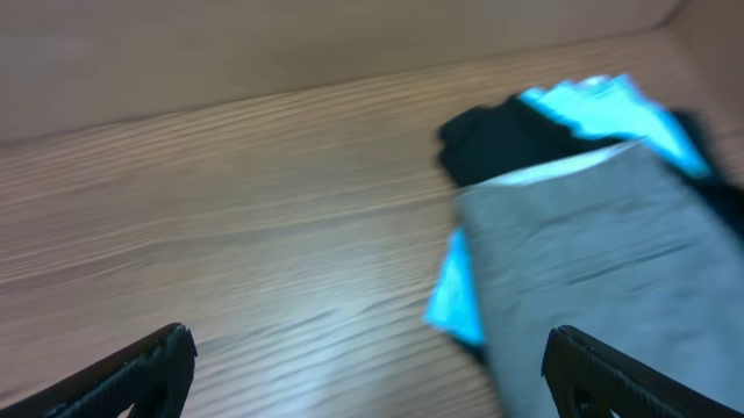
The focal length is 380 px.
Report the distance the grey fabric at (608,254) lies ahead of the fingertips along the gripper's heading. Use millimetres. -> Estimated 206mm.
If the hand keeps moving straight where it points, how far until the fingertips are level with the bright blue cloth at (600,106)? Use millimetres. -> It's 336mm.
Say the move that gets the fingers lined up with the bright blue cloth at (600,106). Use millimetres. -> Just 244mm right and 4mm up.
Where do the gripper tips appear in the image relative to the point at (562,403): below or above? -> The gripper tips appear above the point at (562,403) in the image.
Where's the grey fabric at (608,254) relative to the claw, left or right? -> Right, I think.
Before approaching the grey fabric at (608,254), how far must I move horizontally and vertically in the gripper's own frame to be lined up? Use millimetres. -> It's 205mm right and 100mm down.
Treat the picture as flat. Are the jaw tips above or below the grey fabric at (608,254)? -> In the picture, the jaw tips are below the grey fabric at (608,254).
